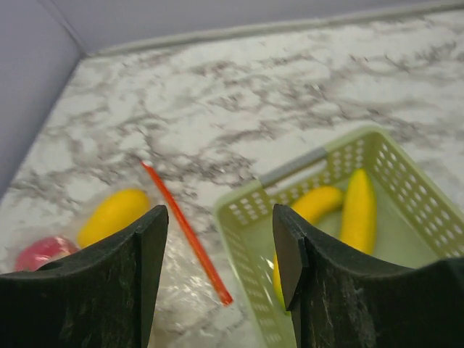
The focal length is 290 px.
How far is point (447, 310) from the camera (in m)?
0.036
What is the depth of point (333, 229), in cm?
34.9
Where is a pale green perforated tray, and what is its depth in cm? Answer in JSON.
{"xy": [419, 224], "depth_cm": 31.0}
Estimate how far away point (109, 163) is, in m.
0.519
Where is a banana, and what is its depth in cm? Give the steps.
Position in the image: (359, 206)
Opposite edges: (343, 209), (375, 212)
Apparent span = √((375 - 343)² + (212 - 209)²) = 32 px
Physical span ≈ 3.4 cm
Distance = focal length × physical span / apparent span = 290 × 3.4 / 32 = 30.8 cm
